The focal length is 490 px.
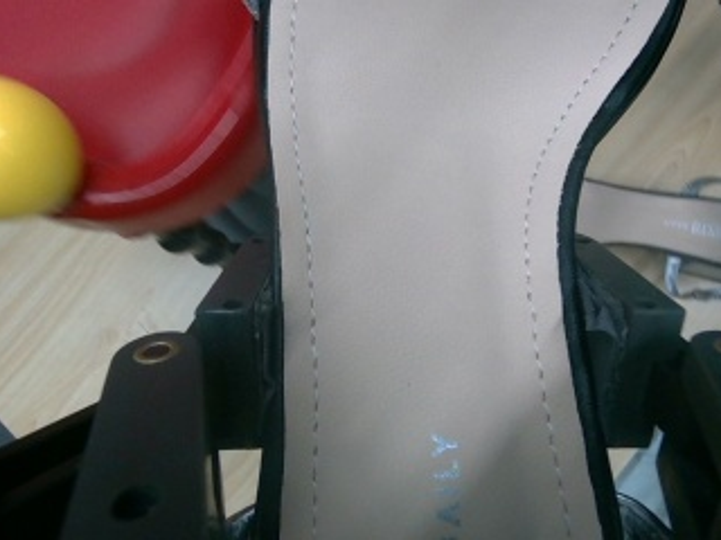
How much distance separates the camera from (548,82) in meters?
0.08

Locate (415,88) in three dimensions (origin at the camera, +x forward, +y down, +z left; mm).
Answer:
(80, -30, -9)

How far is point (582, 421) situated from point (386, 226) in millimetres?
45

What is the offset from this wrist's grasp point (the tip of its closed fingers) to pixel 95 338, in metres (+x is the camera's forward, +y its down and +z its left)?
(0.354, 0.058, 0.264)

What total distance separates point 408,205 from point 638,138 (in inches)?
16.80

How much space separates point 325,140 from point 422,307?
32 mm

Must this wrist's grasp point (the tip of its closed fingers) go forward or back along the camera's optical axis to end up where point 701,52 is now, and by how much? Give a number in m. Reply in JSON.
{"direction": "forward", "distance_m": 0.314}

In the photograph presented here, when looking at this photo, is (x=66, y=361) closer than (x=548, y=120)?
No

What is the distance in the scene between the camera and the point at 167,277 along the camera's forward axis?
0.47 metres

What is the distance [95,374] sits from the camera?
1.511ft

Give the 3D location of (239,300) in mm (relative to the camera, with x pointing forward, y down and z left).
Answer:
(76, 5, 19)

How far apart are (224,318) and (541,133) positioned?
59 mm

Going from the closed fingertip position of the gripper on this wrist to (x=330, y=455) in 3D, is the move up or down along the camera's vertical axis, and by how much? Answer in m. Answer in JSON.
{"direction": "down", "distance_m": 0.023}

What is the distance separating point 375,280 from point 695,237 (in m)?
0.37

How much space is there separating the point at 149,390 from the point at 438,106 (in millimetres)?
61

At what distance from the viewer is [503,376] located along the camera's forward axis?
79mm

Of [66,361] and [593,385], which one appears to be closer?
[593,385]

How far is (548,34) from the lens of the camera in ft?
0.25

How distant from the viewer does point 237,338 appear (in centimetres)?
7.4

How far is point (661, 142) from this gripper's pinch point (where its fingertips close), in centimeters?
41.2

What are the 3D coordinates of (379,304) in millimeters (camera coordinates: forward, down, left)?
(82, 6, -3)

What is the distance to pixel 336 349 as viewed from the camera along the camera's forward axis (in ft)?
0.27

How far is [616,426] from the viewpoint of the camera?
2.99 inches

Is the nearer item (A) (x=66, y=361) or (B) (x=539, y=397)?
(B) (x=539, y=397)

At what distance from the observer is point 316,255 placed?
83 millimetres
